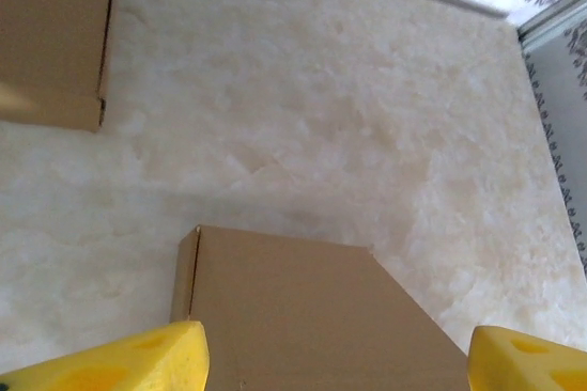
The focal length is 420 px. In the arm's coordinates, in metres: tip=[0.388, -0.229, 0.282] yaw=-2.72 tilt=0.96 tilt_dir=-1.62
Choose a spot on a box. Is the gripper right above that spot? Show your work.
Box: at (326, 356)
Going straight down, the gripper lands at: (138, 347)
Offset right in the image ≈ 0.061 m
Offset up in the image ≈ -0.003 m
Image right, in the arm's axes = (cos(yaw), sin(yaw)) = (cos(-2.72), sin(-2.72)) = (-0.912, -0.409)
Image up, in the arm's axes = (-sin(yaw), cos(yaw)) = (0.409, -0.912)
Move = offset right × image right + offset up × image up = 0.061 × (-0.912, -0.409) + (-0.003) × (0.409, -0.912) = (-0.057, -0.022) m
Target = tip + move = (0.388, -0.229) + (-0.057, -0.022) = (0.331, -0.251) m
Length of the move = √((-0.057)² + (-0.022)²) = 0.061 m
Lined up (within 0.02 m)? 0.061 ≥ 0.02, so no
